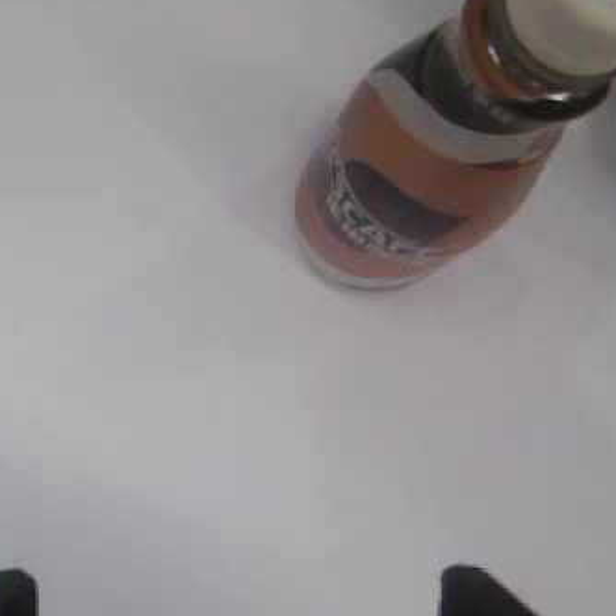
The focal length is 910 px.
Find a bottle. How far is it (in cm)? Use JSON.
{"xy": [440, 145], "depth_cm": 21.9}
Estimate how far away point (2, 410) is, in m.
0.298
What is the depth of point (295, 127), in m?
0.324
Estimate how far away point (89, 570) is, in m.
0.297
